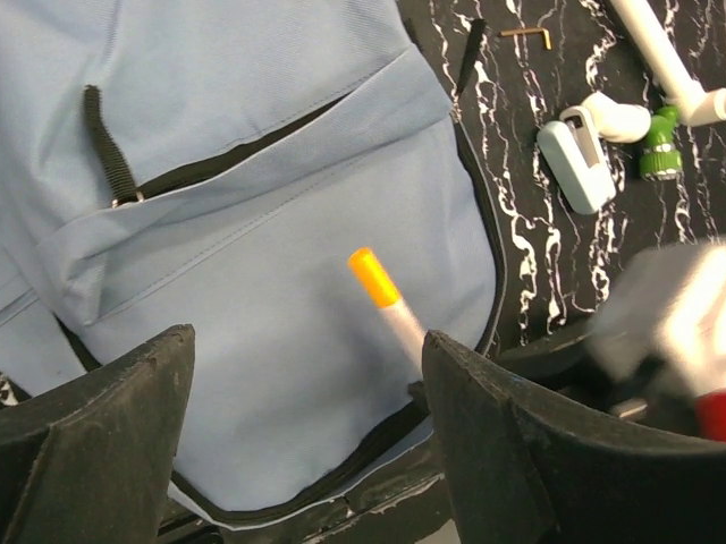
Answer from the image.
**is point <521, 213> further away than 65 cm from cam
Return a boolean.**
false

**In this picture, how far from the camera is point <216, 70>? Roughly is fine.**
22 cm

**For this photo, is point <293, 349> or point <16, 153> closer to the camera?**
point <16, 153>

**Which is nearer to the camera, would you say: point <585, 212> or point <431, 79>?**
point <431, 79>

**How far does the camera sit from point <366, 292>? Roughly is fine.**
26 cm

